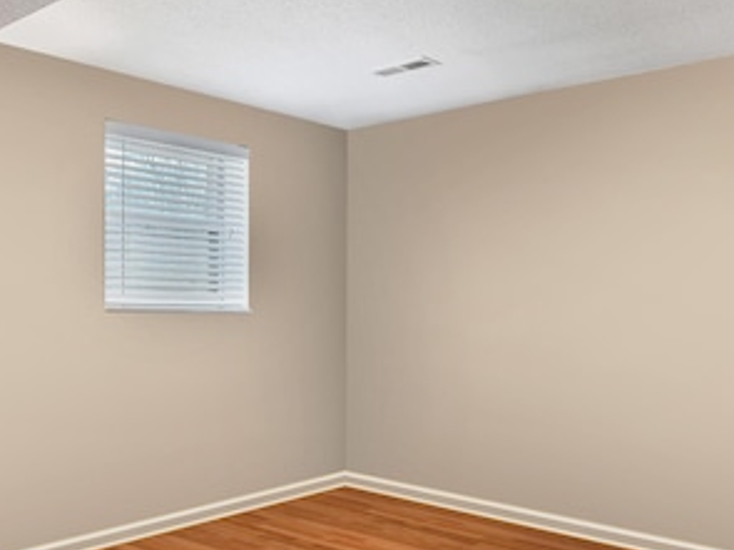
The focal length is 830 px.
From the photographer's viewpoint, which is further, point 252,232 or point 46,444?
point 252,232

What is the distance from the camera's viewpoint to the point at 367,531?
15.3ft

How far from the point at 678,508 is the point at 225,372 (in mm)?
2720

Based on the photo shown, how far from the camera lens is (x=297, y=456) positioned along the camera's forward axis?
5501mm

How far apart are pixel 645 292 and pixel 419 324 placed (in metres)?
1.56

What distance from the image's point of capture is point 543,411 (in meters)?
4.81

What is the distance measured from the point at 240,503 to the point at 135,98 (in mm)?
2468

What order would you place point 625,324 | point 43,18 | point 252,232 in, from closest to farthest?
point 43,18 → point 625,324 → point 252,232

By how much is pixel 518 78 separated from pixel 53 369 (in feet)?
9.49

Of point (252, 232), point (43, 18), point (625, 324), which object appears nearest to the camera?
point (43, 18)

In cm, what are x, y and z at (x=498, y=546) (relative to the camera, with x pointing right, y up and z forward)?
(72, -149, 440)

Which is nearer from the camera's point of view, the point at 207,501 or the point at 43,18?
the point at 43,18

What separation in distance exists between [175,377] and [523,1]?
2.77 metres

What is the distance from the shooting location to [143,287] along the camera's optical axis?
15.3 feet

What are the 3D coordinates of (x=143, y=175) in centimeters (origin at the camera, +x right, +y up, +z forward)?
(-124, 54, 470)

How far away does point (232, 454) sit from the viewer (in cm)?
509

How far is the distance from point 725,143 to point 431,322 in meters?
2.06

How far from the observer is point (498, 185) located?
5.09 metres

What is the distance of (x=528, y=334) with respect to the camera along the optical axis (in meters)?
4.91

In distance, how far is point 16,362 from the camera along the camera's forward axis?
405 centimetres

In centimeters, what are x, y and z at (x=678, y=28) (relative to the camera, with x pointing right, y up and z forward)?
(138, 108, 375)

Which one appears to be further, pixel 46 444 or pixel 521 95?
pixel 521 95

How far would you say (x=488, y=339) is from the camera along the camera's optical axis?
510cm
